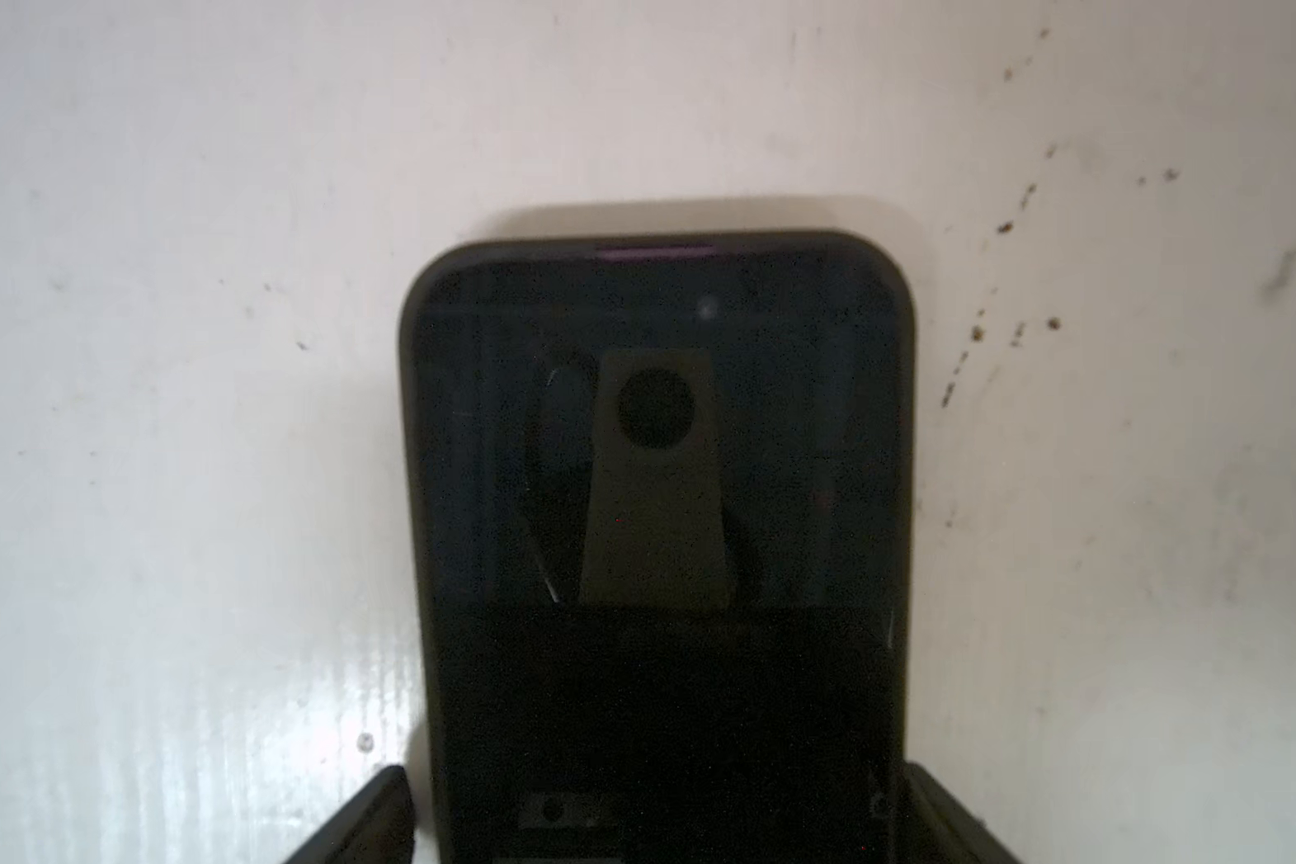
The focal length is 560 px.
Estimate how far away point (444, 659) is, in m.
0.088
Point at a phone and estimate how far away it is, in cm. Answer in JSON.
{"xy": [661, 394], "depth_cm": 8.3}
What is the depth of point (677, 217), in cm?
8.8
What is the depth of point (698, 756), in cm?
8.8
